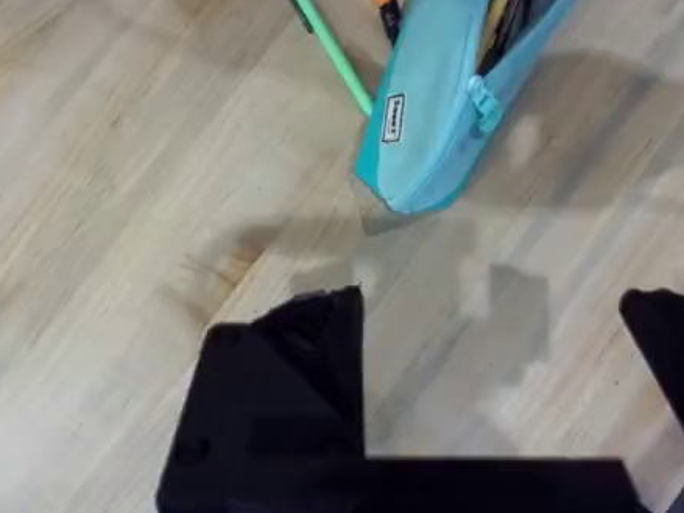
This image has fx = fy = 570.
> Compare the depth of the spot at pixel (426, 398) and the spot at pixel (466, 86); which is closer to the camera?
The nearer one is the spot at pixel (466, 86).
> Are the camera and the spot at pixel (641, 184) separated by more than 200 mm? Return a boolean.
true
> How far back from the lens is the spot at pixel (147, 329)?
Close to 423 mm.
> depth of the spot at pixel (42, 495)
Looks like 418 mm.
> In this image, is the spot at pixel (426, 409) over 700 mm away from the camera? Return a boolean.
false
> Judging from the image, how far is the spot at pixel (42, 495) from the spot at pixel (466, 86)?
About 407 mm, straight-line.
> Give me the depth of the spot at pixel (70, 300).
424 mm.
